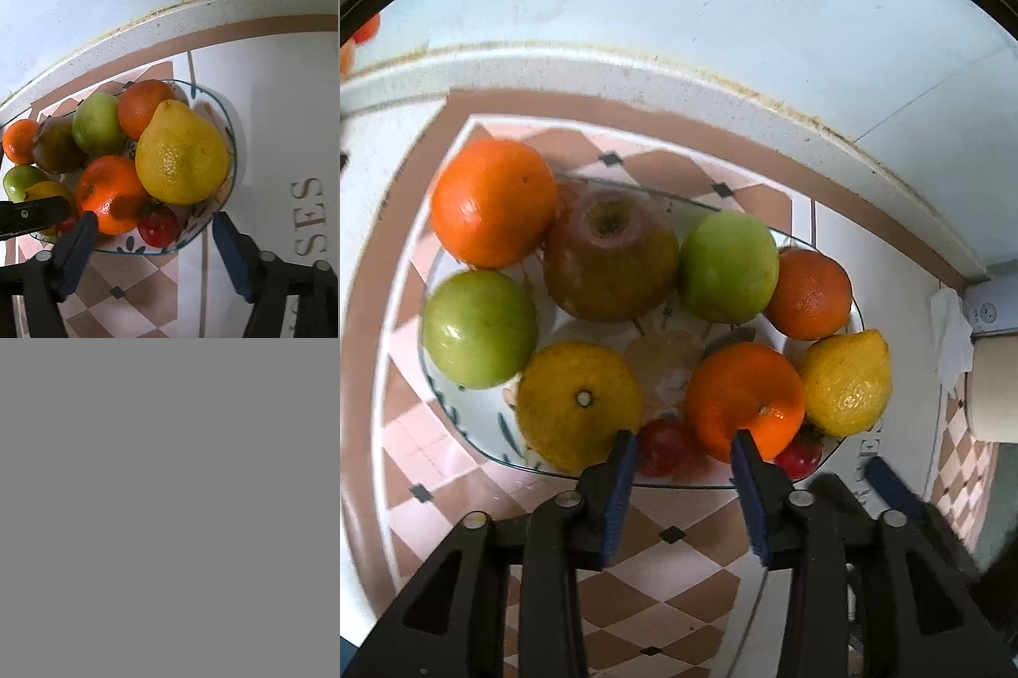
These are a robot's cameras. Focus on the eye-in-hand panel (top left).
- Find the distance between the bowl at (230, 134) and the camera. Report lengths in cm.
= 14.9
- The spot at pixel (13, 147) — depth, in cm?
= 20.0
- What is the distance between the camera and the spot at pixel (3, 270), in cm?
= 5.8
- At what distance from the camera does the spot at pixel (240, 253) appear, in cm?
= 7.7
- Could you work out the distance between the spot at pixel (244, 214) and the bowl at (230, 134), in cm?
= 6.3
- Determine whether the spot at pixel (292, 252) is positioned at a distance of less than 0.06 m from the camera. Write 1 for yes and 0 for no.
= 0
